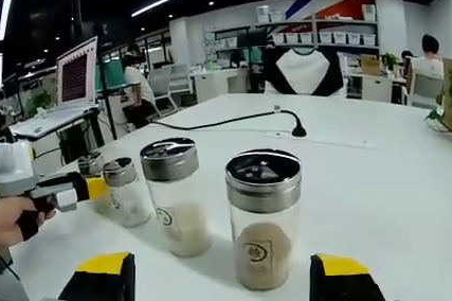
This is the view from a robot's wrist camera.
<question>Exchanging the small bottle at pixel <168, 159> with the white-filled jar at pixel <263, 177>, does the small bottle at pixel <168, 159> travel toward the image's right or left side?</question>
<answer>right</answer>
<question>Going left to right through the image, is the white-filled jar the first of the small bottle at pixel <168, 159> and the white-filled jar you would count?</question>
<answer>no</answer>
